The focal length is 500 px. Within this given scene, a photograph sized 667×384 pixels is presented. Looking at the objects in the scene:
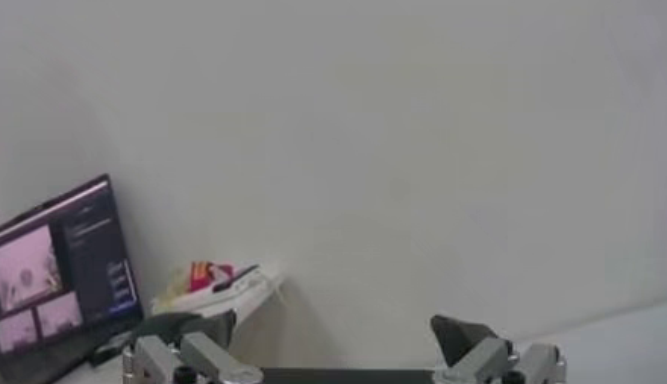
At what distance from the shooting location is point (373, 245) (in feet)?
2.360

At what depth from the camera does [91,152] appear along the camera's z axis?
824mm

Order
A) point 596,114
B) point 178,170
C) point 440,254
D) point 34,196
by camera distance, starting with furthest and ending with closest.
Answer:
point 34,196, point 178,170, point 440,254, point 596,114

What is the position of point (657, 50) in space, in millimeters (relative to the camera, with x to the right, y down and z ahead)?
(378, -165, 594)

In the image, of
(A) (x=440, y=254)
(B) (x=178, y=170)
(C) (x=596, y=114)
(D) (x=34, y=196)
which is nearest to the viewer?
(C) (x=596, y=114)

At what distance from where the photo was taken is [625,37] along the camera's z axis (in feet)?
1.972

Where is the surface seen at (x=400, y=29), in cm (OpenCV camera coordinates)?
(8.9, -21.5, 66.8)

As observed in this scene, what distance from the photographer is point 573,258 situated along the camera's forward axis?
0.652 m

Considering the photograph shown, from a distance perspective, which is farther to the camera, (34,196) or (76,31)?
(34,196)

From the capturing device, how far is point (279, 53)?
0.716m

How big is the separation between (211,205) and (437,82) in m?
0.385

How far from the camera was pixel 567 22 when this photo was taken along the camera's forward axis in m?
0.615

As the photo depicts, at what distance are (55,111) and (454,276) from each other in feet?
2.308

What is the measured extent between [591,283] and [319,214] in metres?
0.374

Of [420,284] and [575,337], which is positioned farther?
[420,284]

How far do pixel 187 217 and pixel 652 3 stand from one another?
68.9 cm

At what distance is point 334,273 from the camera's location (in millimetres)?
741

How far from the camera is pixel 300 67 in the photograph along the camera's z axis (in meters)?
0.711

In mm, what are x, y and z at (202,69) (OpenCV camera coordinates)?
(-199, -186, 752)

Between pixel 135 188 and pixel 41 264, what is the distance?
22.3 cm

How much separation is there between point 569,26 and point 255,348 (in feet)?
2.087

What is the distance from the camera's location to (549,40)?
2.044 ft
